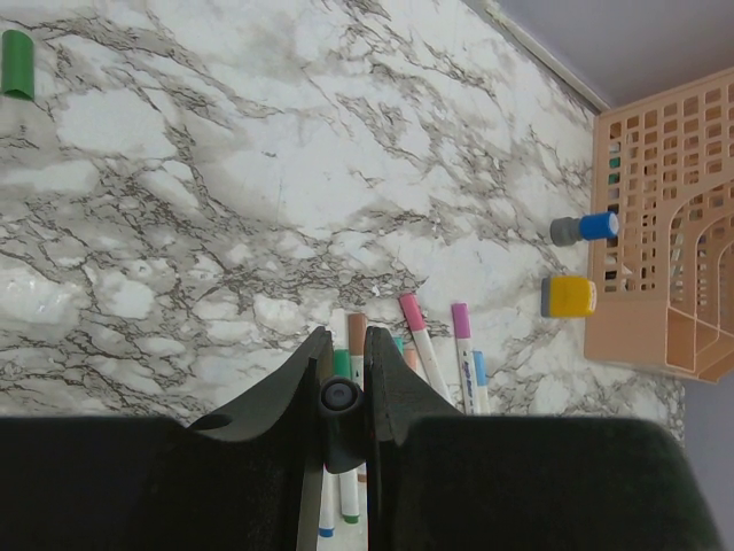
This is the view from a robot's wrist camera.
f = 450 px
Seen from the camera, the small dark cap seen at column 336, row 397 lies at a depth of 11.2 centimeters.
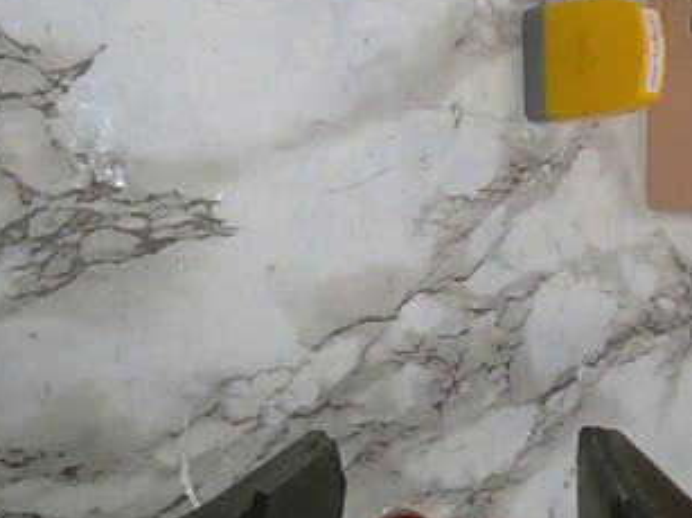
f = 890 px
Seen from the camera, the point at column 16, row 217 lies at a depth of 22.3 centimeters.
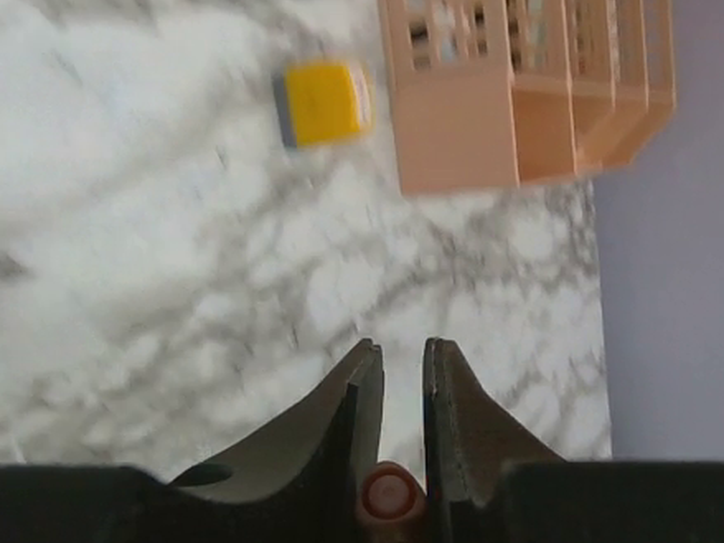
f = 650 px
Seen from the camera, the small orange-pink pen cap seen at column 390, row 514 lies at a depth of 10.5 centimeters.
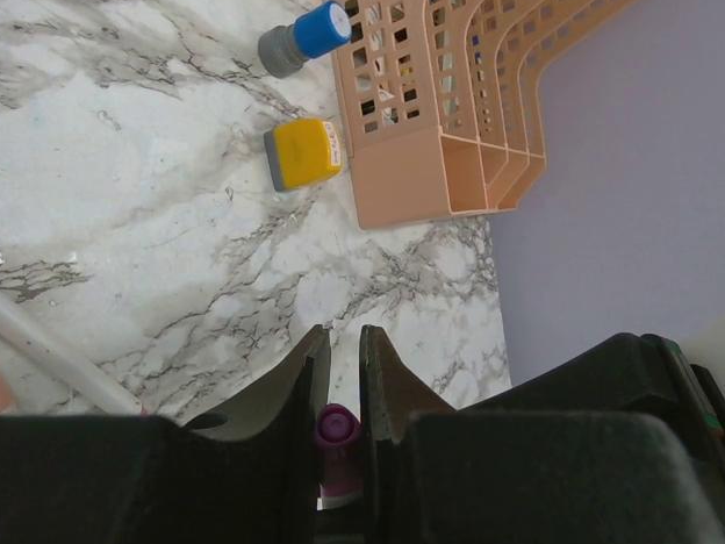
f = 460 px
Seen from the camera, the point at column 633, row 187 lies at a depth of 57.6 centimeters.
